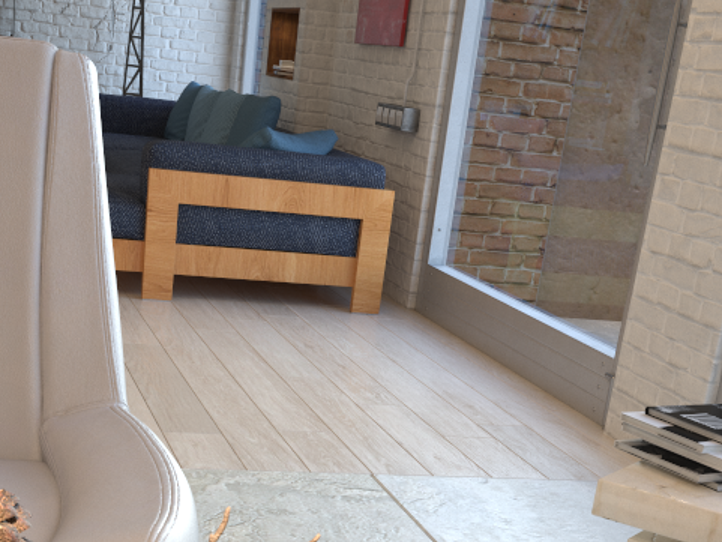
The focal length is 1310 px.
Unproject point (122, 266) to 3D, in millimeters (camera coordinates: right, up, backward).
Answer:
(-1009, 19, -5692)

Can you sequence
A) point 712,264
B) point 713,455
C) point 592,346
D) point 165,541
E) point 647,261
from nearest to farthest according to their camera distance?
point 165,541
point 713,455
point 712,264
point 647,261
point 592,346

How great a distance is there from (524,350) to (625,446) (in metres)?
3.02

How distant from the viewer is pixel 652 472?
6.59 feet

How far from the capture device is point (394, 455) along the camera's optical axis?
3772mm

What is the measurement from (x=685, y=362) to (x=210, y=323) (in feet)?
6.94

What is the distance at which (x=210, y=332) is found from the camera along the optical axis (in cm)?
520

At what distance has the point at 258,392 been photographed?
432cm

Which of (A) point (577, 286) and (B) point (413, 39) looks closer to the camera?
(A) point (577, 286)

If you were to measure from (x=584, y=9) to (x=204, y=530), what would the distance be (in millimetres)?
2807

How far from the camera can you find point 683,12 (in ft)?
14.4

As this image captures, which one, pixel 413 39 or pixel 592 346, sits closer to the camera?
pixel 592 346

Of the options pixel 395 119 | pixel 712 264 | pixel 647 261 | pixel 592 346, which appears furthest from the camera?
pixel 395 119

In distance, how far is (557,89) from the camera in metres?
5.20

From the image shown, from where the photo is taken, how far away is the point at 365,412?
4239 mm

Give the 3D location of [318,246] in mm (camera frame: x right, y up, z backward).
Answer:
(-184, 96, -5914)

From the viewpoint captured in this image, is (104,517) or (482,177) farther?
(482,177)

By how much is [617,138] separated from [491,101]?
116 centimetres

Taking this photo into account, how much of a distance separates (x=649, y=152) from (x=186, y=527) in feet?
10.0

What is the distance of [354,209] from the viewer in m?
5.91

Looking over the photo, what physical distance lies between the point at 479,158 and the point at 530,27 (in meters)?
0.59

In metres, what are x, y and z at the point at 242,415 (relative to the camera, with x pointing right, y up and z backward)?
(-0.36, -0.43, -4.02)

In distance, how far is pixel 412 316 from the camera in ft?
20.0
